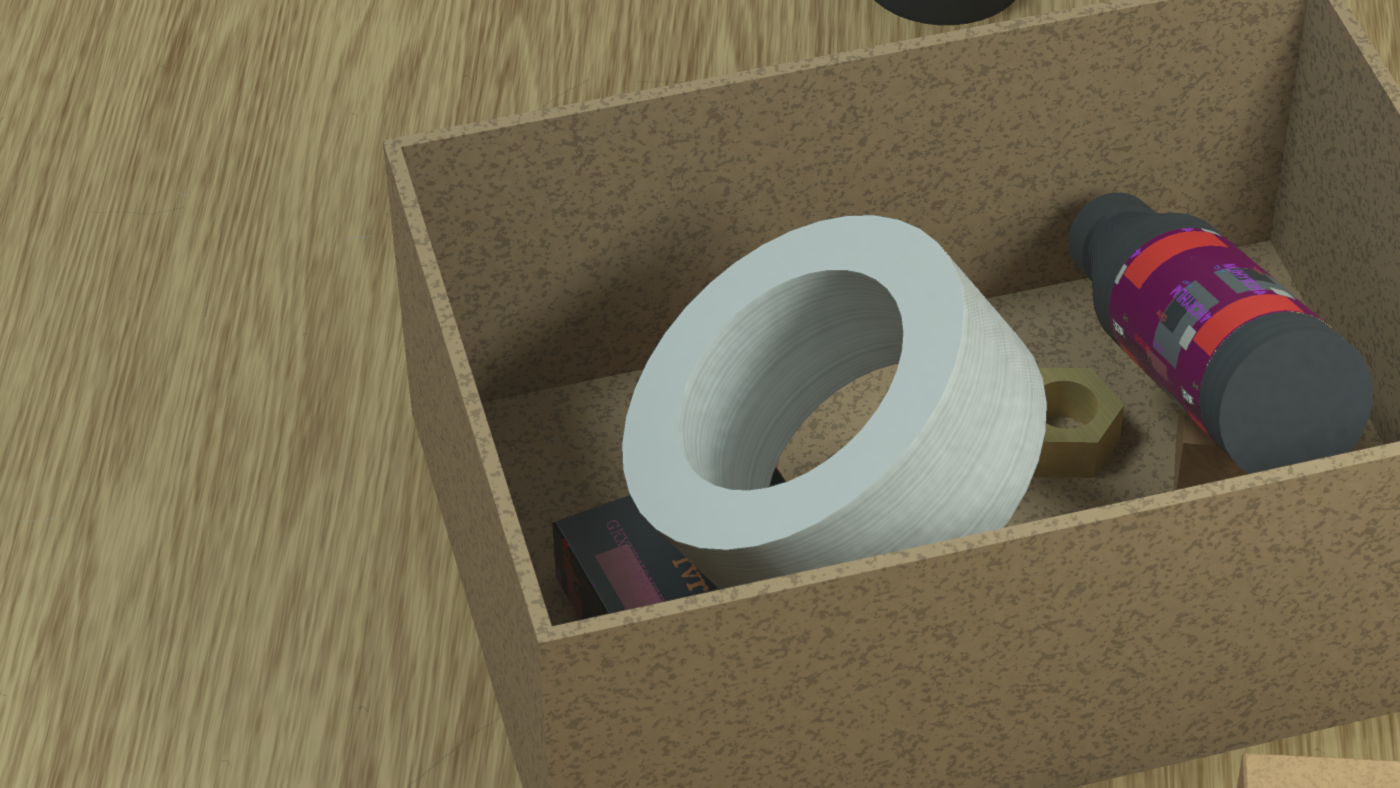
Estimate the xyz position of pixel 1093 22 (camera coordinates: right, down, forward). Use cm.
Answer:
(12.2, -11.5, 104.7)

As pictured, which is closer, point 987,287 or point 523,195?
point 523,195

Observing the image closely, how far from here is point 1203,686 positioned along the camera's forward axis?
38.27 inches

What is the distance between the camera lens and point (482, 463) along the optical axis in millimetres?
921

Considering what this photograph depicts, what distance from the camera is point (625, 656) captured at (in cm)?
89.0

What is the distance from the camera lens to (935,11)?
1220 mm

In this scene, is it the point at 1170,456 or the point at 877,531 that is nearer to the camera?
the point at 877,531

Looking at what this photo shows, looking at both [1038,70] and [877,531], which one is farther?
[1038,70]

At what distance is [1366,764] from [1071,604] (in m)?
0.090

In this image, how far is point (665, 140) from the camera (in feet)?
3.392

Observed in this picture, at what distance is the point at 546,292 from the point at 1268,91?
0.242 meters

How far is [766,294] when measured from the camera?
0.994 metres

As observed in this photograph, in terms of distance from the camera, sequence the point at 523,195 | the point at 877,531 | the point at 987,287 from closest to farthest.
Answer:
1. the point at 877,531
2. the point at 523,195
3. the point at 987,287

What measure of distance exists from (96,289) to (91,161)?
6.4 cm

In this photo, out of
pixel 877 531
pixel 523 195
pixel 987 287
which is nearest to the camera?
pixel 877 531

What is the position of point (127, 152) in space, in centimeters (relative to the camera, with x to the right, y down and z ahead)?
(-20.0, -8.4, 118.3)

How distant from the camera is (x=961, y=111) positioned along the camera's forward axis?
1059mm

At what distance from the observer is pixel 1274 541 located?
3.056 feet

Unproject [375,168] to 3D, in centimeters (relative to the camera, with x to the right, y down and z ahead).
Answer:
(-11.3, -7.8, 117.6)

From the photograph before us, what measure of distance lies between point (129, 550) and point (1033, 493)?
0.284m

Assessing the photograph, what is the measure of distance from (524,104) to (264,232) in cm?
10.8

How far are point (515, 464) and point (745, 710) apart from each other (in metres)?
0.182

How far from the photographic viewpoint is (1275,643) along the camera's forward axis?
0.966 meters
